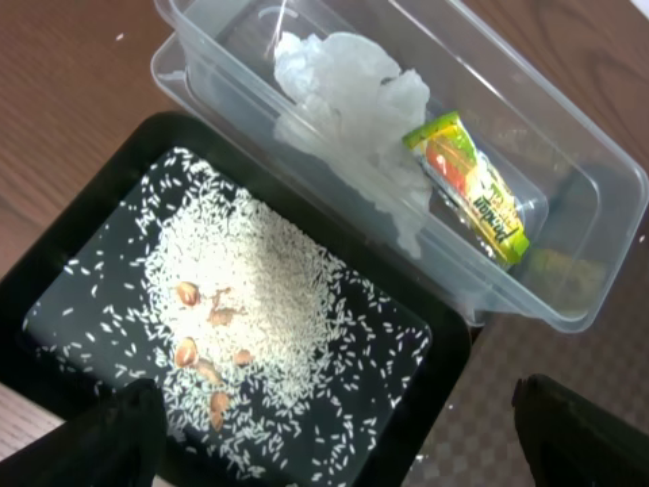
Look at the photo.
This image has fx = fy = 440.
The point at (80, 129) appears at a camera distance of 12.1 inches.
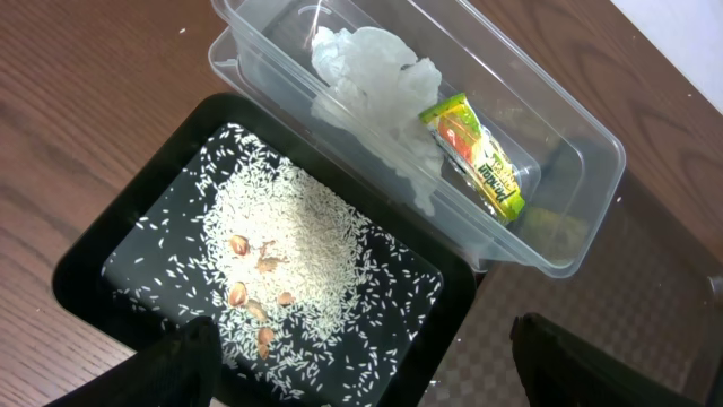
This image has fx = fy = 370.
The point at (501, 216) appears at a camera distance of 14.4 inches.
